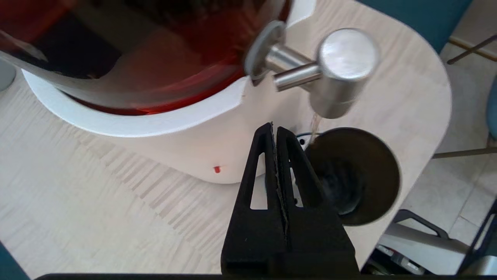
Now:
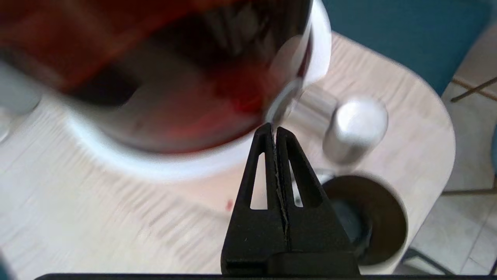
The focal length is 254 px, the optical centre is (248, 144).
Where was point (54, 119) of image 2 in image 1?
[33, 94]
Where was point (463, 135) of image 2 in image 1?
[459, 97]
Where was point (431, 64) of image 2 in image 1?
[428, 22]
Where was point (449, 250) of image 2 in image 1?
[440, 210]
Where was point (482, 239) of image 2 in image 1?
[473, 198]
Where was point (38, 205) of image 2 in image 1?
[27, 183]
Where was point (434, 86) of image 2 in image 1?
[431, 42]
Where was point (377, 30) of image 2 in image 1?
out of view
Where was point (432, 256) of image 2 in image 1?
[424, 216]
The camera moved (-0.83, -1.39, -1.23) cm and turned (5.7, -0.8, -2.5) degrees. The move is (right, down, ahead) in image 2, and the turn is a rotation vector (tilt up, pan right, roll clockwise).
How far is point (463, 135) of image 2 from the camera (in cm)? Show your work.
Same point in image 1: (459, 97)
Lens distortion: small
Corrected for the turn = (459, 97) rotated by (-5.7, 0.8, 2.5) degrees = (464, 132)
Shift in y = 132 - 135 = -3 px, too small to triangulate
Depth by eye ≈ 104.9 cm
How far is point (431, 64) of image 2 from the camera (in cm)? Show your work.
Same point in image 1: (428, 22)
Lens distortion: small
Corrected for the turn = (428, 22) rotated by (-5.7, 0.8, 2.5) degrees = (431, 58)
Shift in y = 58 - 64 = -6 px, too small to triangulate
Depth by eye ≈ 75.8 cm
